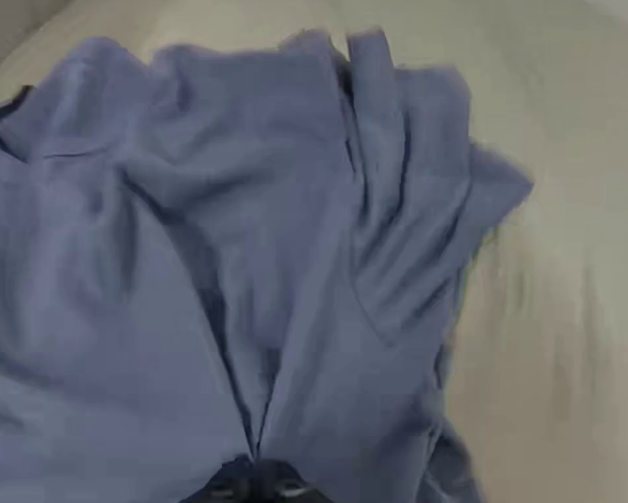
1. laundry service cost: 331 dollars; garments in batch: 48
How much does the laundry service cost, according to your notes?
The laundry service costs 331 dollars.
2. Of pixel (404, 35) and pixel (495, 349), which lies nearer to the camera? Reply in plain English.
It's pixel (495, 349).
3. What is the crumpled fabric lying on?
The crumpled fabric is lying on a pale, beige surface.
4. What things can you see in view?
Crumpled blue-grey fabric, a pale surface, dark gripper tips
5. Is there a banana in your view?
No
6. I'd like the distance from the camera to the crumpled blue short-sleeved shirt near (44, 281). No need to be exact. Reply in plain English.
About 14 cm from the camera.
